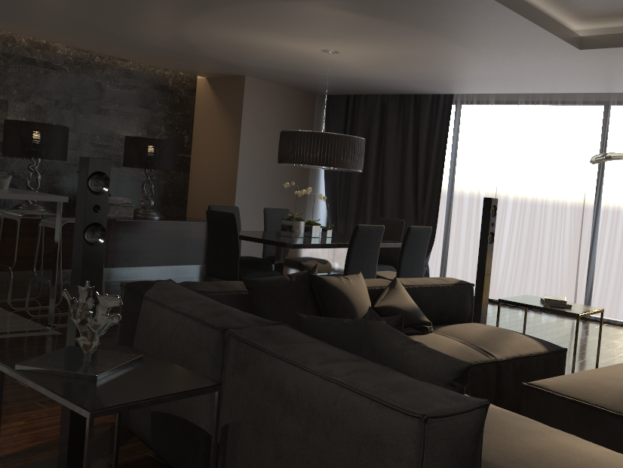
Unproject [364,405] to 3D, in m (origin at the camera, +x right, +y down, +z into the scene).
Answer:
(0.15, 0.48, 1.87)

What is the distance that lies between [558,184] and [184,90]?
4.84m

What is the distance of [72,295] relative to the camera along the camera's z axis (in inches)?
109

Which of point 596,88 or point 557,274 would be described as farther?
point 557,274

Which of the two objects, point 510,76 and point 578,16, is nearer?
point 578,16

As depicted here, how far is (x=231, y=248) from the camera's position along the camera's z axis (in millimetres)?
5474

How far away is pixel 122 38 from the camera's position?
6683 millimetres

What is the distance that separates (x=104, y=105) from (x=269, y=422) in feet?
21.7

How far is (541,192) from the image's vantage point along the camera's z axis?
7622 mm

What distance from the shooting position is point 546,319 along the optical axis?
279 inches

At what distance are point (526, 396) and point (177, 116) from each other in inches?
262

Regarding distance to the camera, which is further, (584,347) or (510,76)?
(510,76)

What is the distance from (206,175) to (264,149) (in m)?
0.82

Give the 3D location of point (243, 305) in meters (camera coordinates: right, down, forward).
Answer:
(-0.35, 0.37, 3.51)

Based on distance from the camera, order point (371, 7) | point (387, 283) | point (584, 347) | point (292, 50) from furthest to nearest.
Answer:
point (292, 50)
point (584, 347)
point (371, 7)
point (387, 283)

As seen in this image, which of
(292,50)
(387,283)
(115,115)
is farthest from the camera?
(115,115)

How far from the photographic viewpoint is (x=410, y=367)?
2.16 meters

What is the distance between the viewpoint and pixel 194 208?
29.1ft

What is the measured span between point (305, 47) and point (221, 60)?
150 centimetres

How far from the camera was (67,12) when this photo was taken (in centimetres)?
582

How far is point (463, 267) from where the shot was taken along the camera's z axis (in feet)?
27.2

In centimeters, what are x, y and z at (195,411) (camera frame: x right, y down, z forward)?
(-44, 68, 265)

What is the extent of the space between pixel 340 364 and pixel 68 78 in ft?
21.7
